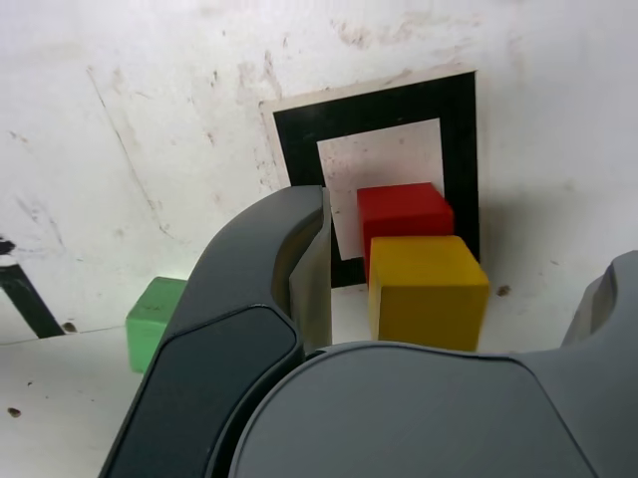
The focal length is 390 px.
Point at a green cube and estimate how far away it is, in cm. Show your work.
Position in the image: (155, 323)
Edge pixels: (128, 360), (167, 278)
Size in pixels = sqrt((167 - 128)**2 + (360 - 278)**2) = 91 px
Real size ~ 4.9 cm
Distance from the camera = focal length * real size / size in pixels = 390 * 4.9 / 91 = 21.0 cm
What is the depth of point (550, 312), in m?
0.230
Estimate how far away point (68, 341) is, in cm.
26.0
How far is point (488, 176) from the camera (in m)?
0.193
